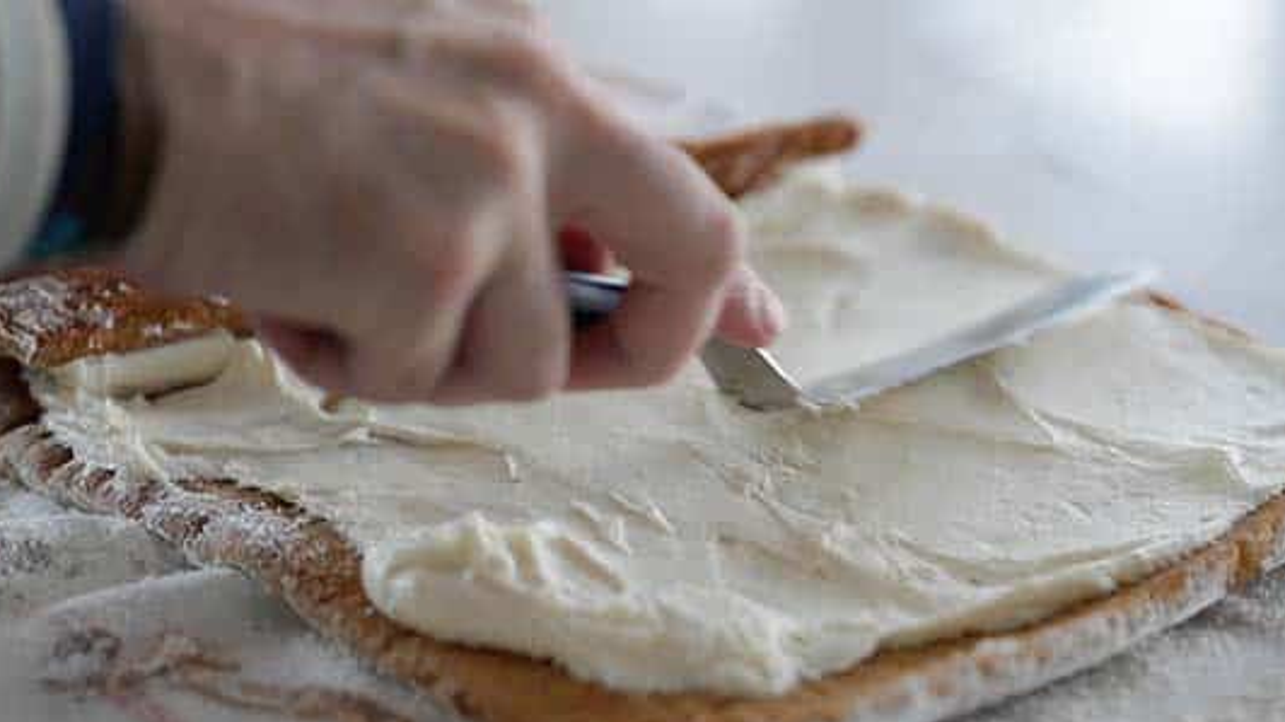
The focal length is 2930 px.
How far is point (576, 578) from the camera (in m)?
0.711
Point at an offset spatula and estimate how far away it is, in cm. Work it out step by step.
Pixel: (882, 373)
Opposite edges: (578, 324), (1148, 281)
Apparent span = sqrt((1148 - 578)^2 + (324 - 281)^2) = 572 px
Real span ≈ 16.0 cm
Distance = focal length * real span / apparent span = 2930 * 16.0 / 572 = 82.0 cm
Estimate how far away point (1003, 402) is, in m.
0.812
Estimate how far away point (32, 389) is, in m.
0.832
